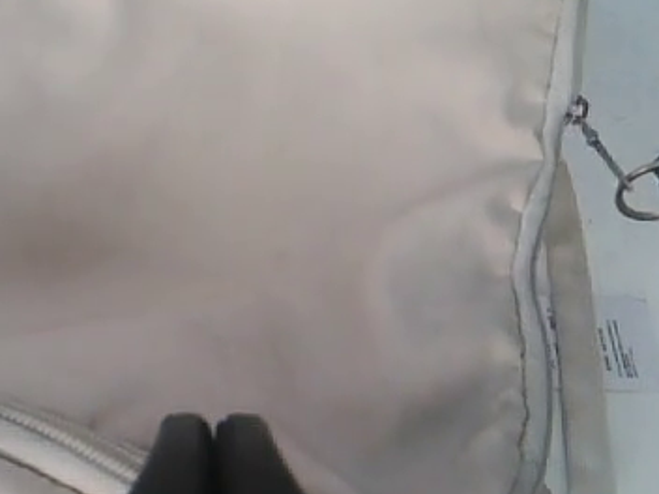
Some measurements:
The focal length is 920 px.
[request] Should someone behind the camera, looking the same way, grab the bag near <83, 165> with their right or left hand if they want to reach across their body?
[reply] right
[request] Does a rightward nudge carry the bag near <83, 165> away from the centre or toward the centre of the image?
[reply] toward the centre
